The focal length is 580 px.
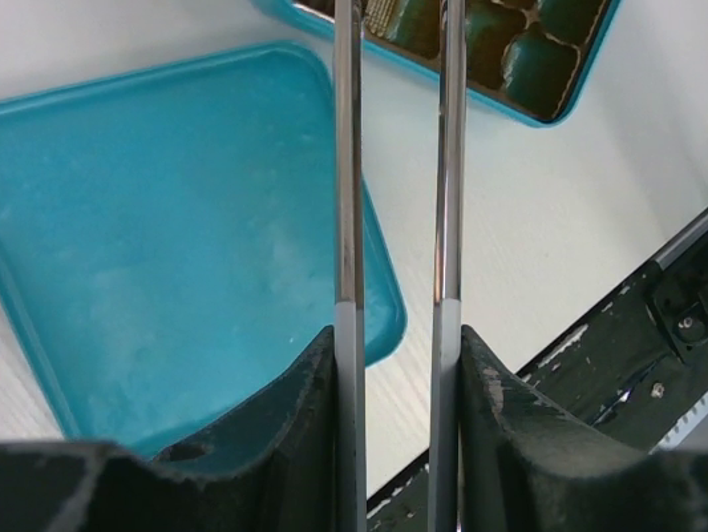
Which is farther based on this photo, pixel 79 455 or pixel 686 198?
pixel 686 198

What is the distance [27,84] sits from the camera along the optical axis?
288 mm

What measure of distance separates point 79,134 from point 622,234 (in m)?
0.34

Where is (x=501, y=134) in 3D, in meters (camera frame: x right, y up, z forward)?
(0.096, 0.085, 0.365)

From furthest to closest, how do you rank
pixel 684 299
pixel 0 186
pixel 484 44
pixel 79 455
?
pixel 684 299, pixel 484 44, pixel 0 186, pixel 79 455

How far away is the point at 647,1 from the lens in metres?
0.40

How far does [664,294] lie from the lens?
0.40m

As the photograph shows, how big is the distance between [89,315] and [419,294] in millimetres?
179

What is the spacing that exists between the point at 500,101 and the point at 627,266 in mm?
175

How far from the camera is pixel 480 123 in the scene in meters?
0.36

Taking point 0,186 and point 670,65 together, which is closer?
point 0,186

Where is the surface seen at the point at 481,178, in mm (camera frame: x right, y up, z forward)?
(82, 56, 361)

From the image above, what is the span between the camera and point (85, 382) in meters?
0.30

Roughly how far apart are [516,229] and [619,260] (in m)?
0.09

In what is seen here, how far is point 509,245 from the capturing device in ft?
1.21

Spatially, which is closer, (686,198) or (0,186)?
(0,186)

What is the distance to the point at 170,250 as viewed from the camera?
0.31m

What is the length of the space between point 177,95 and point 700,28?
384mm

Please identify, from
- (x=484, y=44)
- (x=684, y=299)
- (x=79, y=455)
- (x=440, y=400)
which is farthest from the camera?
(x=684, y=299)

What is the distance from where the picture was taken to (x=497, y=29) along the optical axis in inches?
12.21

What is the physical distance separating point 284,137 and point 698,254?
0.31 metres

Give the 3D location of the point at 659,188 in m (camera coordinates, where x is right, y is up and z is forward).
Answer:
(0.226, 0.058, 0.404)

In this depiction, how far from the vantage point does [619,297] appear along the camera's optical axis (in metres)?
0.39
